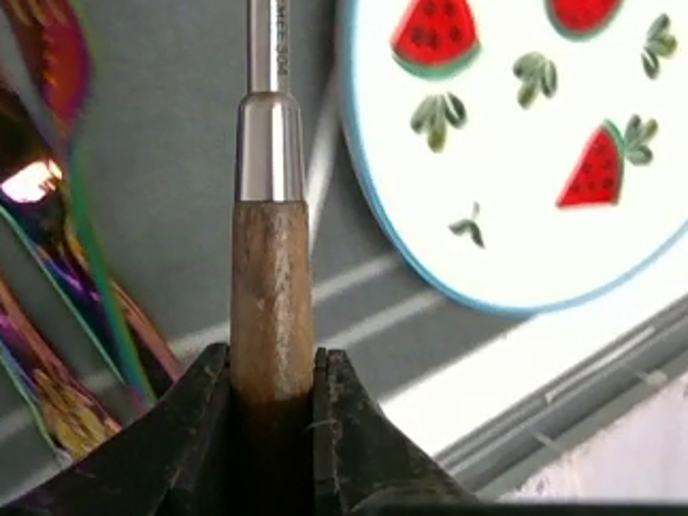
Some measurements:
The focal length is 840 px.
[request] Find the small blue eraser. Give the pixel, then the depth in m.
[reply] I can't see the small blue eraser here.
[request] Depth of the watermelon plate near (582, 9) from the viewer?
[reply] It's 0.277 meters away.
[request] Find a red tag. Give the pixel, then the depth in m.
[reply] I don't see a red tag.
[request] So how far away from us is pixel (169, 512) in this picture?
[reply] Looks like 0.077 meters.
